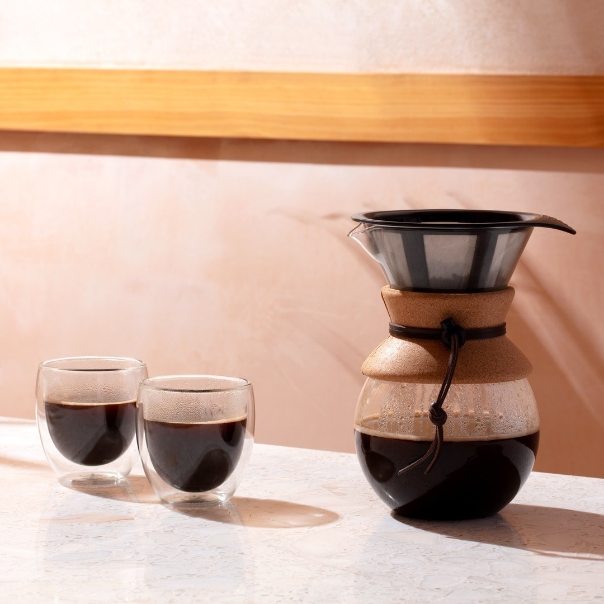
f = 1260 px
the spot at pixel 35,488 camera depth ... 0.900 m
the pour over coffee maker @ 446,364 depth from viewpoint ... 0.806 m
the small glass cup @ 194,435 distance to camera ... 0.831 m
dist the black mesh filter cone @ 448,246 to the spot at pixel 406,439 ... 0.127 m
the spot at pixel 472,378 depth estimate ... 0.804 m
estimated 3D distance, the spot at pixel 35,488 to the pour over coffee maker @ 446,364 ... 0.312 m
